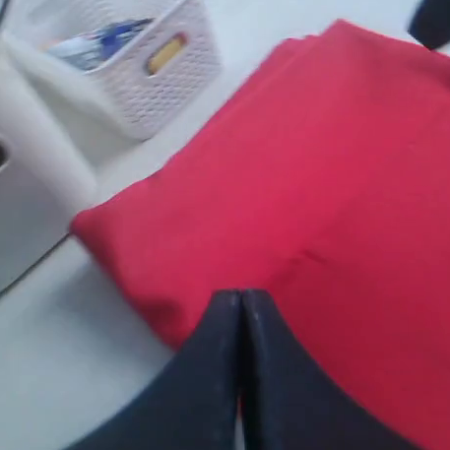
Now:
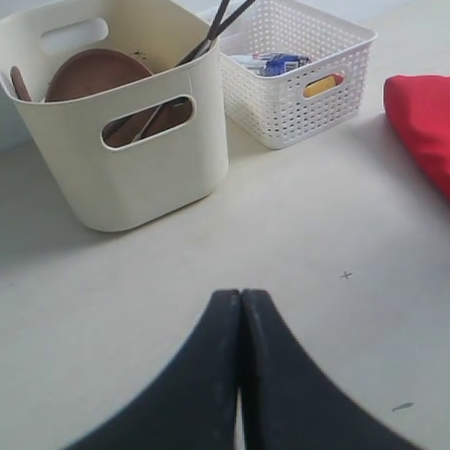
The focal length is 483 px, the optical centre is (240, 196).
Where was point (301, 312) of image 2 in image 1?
hidden
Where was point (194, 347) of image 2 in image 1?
on the gripper
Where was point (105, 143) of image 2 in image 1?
out of view
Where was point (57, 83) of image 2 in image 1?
out of view
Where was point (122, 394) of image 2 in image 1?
out of view
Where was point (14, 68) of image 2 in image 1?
out of view
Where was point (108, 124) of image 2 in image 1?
out of view
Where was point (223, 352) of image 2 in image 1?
on the gripper
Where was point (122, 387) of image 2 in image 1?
out of view
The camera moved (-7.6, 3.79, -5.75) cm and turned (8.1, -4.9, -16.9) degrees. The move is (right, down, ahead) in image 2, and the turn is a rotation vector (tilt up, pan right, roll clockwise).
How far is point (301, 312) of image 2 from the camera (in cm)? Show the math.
Match in image 1: hidden, so can't triangulate
Estimated depth ≈ 36.7 cm
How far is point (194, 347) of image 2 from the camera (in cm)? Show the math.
Match in image 1: it moves with the camera, so can't triangulate
Estimated depth ≈ 8.7 cm
